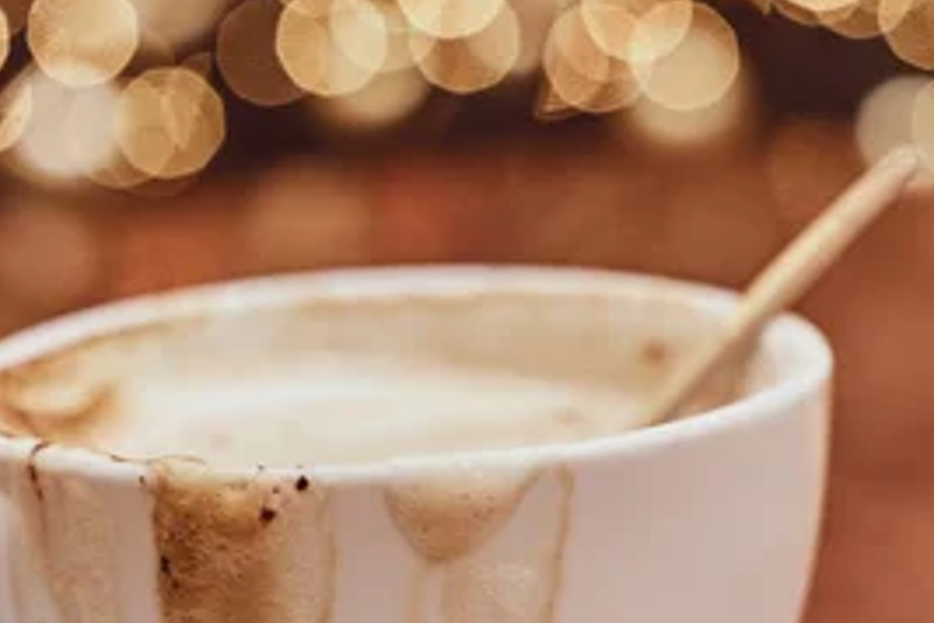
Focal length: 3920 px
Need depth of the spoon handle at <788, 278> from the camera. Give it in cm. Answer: 45.5 centimeters
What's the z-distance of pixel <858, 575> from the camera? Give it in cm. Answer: 59.1 centimeters
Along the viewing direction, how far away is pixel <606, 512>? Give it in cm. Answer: 42.2 centimeters
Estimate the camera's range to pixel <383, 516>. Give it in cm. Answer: 41.6 centimeters
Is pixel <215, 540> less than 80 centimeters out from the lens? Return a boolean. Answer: true
